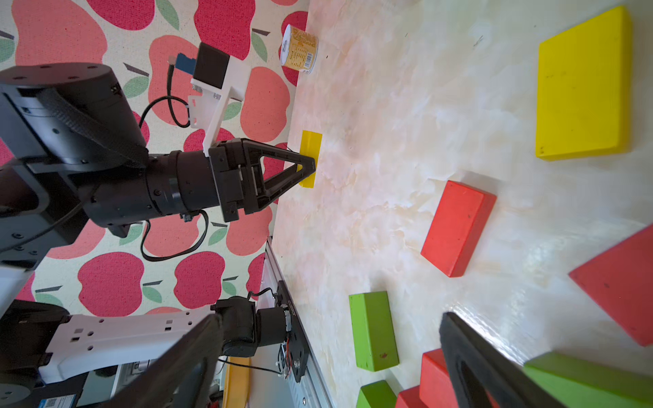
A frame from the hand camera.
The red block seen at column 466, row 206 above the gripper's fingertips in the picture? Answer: Yes.
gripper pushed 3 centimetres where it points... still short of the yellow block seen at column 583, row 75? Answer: yes
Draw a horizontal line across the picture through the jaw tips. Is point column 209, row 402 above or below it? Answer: In the picture, point column 209, row 402 is below the jaw tips.
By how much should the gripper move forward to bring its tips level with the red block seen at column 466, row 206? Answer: Approximately 7.6 centimetres.
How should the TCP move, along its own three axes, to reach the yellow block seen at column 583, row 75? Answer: In the tool frame, the offset from the fingertips to the yellow block seen at column 583, row 75 is 12.5 centimetres right, 8.8 centimetres up and 6.3 centimetres forward.
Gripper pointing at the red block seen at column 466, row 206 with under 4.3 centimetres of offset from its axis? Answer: no
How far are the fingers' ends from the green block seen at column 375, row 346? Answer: The fingertips are 14.5 centimetres from the green block seen at column 375, row 346.
